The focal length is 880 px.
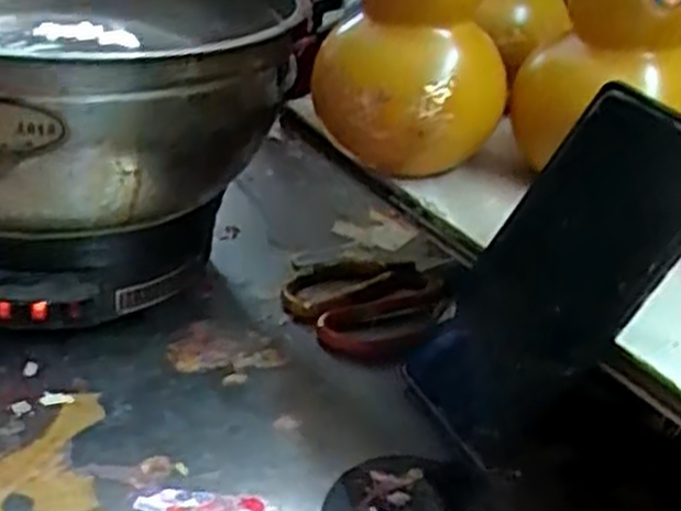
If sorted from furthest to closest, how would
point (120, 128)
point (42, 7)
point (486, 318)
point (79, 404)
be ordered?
point (42, 7) → point (79, 404) → point (120, 128) → point (486, 318)

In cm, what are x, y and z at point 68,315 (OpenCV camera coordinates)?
(-16.0, 3.5, 51.7)

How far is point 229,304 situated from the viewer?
592 millimetres

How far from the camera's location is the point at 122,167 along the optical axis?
1.479 feet

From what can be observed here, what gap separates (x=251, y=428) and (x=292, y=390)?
0.044m

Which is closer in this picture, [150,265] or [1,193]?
[1,193]

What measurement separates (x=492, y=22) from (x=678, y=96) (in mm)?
125

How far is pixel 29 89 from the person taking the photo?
0.399m

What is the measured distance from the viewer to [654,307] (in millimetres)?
377

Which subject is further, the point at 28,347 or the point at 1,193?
the point at 28,347

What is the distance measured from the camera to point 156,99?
0.441 metres

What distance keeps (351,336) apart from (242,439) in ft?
0.396

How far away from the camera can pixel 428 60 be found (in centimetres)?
45.9

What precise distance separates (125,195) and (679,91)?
285mm

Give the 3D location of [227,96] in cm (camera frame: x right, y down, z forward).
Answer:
(-6.0, -8.4, 46.8)

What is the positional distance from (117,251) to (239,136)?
0.319 ft

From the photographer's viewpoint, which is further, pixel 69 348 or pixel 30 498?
pixel 69 348

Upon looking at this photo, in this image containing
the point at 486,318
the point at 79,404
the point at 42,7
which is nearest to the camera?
the point at 486,318

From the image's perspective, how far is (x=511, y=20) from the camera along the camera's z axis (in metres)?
0.516

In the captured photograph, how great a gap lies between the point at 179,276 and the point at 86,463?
0.155 metres

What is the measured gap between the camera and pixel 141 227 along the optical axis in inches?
19.82

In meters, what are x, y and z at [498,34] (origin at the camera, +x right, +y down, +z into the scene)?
(0.093, -0.130, 0.519)

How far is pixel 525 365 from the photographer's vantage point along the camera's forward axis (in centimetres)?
37.6
